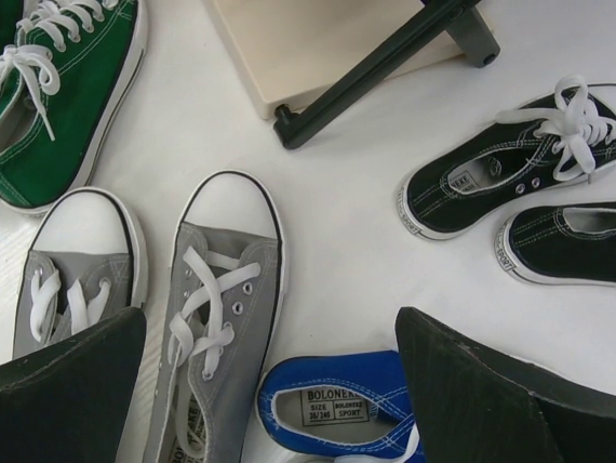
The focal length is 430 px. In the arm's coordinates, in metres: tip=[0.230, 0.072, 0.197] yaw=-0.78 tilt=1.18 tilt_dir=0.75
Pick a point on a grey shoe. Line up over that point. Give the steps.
Grey shoe: pixel (228, 262)
Spot straight below the gripper: (249, 356)
Gap right in the image ≈ -0.017 m
Gap up in the image ≈ 0.064 m
Image right, in the arm's axes = (cos(yaw), sin(yaw)) = (cos(-0.78), sin(-0.78)) = (0.711, -0.703)
Image up, in the arm's axes = (-sin(yaw), cos(yaw)) = (0.703, 0.711)
Move = gap right · image right + gap up · image up = -0.017 · (0.711, -0.703) + 0.064 · (0.703, 0.711) = (0.033, 0.057) m
Goal = tip + move = (0.230, 0.072) + (0.033, 0.057) = (0.263, 0.129) m
Length of the move = √(0.033² + 0.057²) = 0.066 m
Lined up before moving (within 0.02 m)? 0.066 ≥ 0.02, so no
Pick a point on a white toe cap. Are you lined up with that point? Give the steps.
White toe cap: pixel (232, 202)
Spot straight below the gripper: (249, 356)
Gap right in the image ≈ -0.016 m
Gap up in the image ≈ 0.111 m
Image right, in the arm's axes = (cos(yaw), sin(yaw)) = (cos(-0.78), sin(-0.78)) = (0.711, -0.703)
Image up, in the arm's axes = (-sin(yaw), cos(yaw)) = (0.703, 0.711)
Move = gap right · image right + gap up · image up = -0.016 · (0.711, -0.703) + 0.111 · (0.703, 0.711) = (0.067, 0.090) m
Goal = tip + move = (0.230, 0.072) + (0.067, 0.090) = (0.297, 0.162) m
Length of the move = √(0.067² + 0.090²) = 0.112 m
Lined up (within 0.02 m)? 0.112 ≥ 0.02, so no
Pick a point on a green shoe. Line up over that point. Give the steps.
Green shoe: pixel (67, 69)
Spot straight below the gripper: (249, 356)
Gap right in the image ≈ -0.144 m
Gap up in the image ≈ 0.209 m
Image right, in the arm's axes = (cos(yaw), sin(yaw)) = (cos(-0.78), sin(-0.78)) = (0.711, -0.703)
Image up, in the arm's axes = (-sin(yaw), cos(yaw)) = (0.703, 0.711)
Move = gap right · image right + gap up · image up = -0.144 · (0.711, -0.703) + 0.209 · (0.703, 0.711) = (0.045, 0.250) m
Goal = tip + move = (0.230, 0.072) + (0.045, 0.250) = (0.275, 0.322) m
Length of the move = √(0.045² + 0.250²) = 0.254 m
Lined up before moving (within 0.02 m)? 0.254 ≥ 0.02, so no
